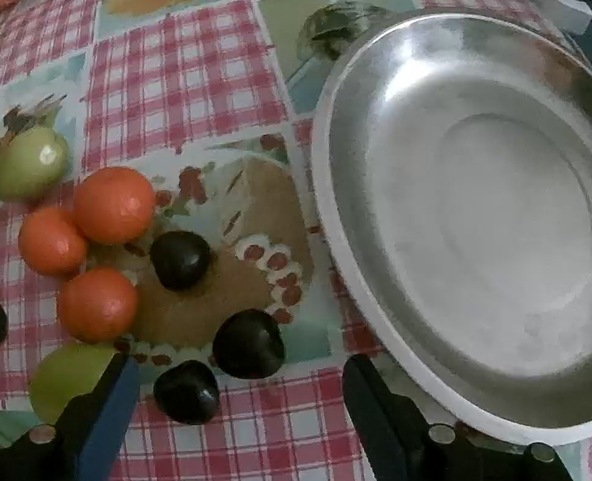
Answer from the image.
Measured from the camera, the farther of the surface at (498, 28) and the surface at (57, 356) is the surface at (498, 28).
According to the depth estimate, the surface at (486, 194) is 17.5 cm from the camera.
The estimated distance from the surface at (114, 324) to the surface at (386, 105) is 16.7 cm.
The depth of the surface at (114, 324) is 13.6 cm.
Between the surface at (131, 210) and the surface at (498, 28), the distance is 23.2 cm.
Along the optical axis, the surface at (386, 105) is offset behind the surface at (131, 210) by 3.5 cm.
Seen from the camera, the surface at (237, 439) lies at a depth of 13.9 cm.
